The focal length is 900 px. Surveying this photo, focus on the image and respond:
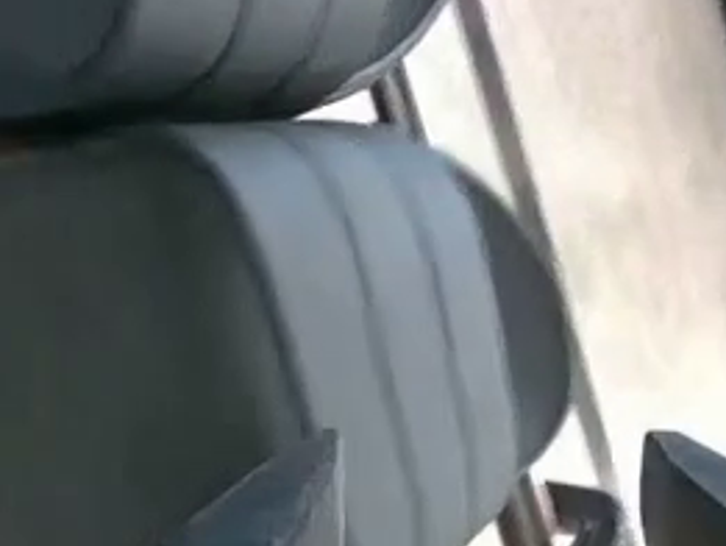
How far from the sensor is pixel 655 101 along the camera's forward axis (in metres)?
2.24

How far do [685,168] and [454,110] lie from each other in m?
0.87

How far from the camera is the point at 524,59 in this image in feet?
6.25

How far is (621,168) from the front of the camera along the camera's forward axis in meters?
2.12

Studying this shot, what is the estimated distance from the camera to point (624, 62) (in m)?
2.16

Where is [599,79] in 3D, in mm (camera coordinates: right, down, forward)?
(551, -448, 2082)

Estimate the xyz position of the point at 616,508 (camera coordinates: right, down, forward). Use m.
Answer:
(0.140, 0.129, 0.484)

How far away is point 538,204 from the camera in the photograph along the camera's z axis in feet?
6.23

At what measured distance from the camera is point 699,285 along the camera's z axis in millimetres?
2323

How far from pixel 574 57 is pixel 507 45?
236 millimetres

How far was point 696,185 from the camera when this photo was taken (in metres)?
2.35

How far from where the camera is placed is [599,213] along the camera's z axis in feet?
6.71

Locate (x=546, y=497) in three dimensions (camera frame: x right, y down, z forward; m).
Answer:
(0.101, 0.122, 0.483)

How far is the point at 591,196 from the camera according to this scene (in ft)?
6.67
